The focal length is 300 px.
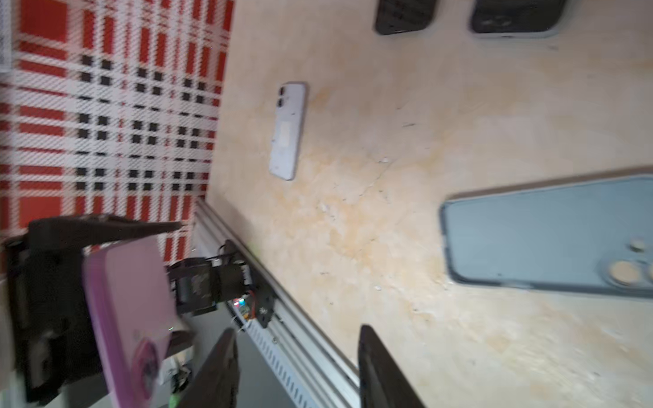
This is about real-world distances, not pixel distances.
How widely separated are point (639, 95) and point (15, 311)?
1.375 feet

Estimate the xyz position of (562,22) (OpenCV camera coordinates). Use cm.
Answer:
(17.7, -13.0, 23.9)

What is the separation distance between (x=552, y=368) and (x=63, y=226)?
1.191 feet

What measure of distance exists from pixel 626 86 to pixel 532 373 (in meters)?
0.211

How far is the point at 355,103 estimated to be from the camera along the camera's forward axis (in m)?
0.387

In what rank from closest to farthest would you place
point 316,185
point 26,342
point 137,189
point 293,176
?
point 26,342 → point 316,185 → point 293,176 → point 137,189

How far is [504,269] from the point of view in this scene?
0.280m

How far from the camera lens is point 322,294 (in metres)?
0.444

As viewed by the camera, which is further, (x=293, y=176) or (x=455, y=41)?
(x=293, y=176)

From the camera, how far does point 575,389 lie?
0.829ft

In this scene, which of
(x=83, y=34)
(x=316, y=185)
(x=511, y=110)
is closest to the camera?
(x=511, y=110)

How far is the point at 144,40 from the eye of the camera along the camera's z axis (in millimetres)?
583

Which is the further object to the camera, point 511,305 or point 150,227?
point 511,305

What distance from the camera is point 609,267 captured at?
23.5cm

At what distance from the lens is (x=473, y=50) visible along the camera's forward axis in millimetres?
285

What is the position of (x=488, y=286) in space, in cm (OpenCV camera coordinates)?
(14.0, 6.6, 29.0)

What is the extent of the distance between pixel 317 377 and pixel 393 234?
241mm

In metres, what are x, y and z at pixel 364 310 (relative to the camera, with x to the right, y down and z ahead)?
(0.044, 0.121, 0.390)

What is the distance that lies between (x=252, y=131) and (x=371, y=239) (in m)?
0.331

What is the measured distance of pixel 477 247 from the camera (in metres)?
0.295

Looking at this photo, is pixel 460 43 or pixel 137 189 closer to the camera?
pixel 460 43

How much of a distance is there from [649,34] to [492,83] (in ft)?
0.299

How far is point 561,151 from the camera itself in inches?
9.74
